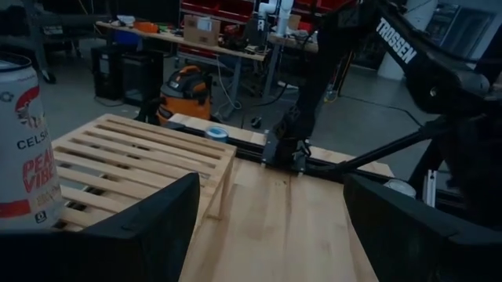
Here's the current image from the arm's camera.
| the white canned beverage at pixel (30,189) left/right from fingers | 19.8 cm left |
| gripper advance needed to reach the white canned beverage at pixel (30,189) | 8.9 cm |
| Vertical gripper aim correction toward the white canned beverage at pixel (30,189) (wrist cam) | down |
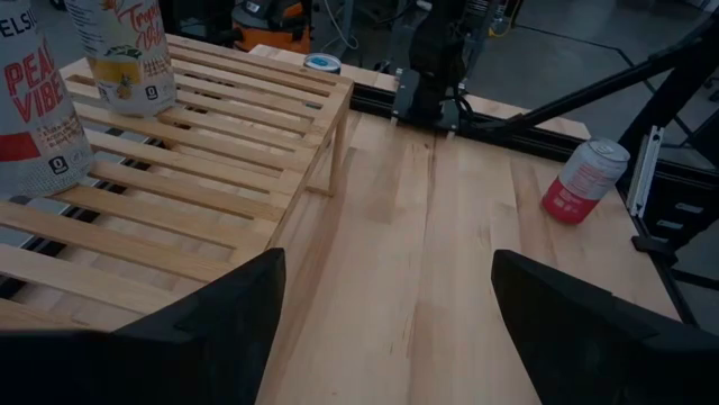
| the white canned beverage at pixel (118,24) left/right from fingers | 17.5 cm left |
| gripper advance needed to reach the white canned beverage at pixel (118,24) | 17.2 cm |
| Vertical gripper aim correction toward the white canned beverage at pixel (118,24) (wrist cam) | up |
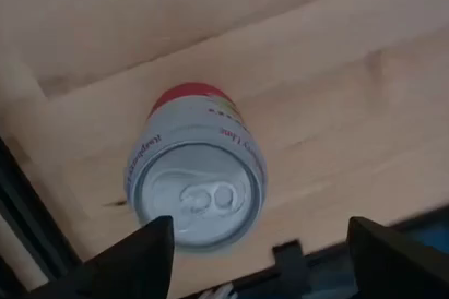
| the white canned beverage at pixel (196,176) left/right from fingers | 2.5 cm left |
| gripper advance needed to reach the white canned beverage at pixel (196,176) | 3.1 cm |
